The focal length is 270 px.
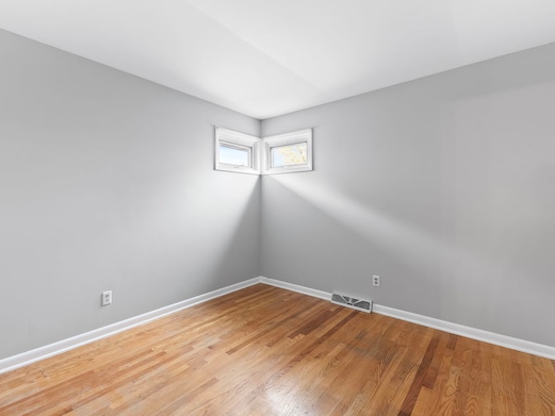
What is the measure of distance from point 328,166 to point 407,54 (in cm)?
141

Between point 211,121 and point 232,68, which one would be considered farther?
point 211,121

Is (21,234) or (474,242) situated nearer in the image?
(21,234)

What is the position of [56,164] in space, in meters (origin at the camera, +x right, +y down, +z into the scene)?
(-1.79, -0.35, 2.07)

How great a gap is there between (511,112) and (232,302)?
3262 mm

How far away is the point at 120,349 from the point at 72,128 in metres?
1.89

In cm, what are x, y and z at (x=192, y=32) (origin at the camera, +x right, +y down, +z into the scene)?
(-64, -131, 194)

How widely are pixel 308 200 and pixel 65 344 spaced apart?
2848mm

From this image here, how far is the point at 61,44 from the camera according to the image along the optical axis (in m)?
2.01

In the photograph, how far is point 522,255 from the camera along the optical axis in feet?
7.69

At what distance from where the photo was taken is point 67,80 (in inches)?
83.1

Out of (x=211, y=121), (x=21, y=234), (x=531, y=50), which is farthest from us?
(x=211, y=121)

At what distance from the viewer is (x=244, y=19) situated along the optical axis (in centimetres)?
183

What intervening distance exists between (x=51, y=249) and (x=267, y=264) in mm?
2609

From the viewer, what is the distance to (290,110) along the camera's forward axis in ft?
12.1

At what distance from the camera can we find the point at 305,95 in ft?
10.4

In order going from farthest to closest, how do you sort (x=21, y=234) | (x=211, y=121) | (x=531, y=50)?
(x=211, y=121), (x=531, y=50), (x=21, y=234)

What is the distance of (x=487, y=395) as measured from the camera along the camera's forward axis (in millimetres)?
1828

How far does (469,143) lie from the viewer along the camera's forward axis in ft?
8.33

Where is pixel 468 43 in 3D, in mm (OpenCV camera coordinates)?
(1485, -1300, 2194)

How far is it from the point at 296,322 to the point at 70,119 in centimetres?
276

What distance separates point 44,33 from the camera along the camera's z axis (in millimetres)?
1877

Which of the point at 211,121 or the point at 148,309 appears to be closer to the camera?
the point at 148,309
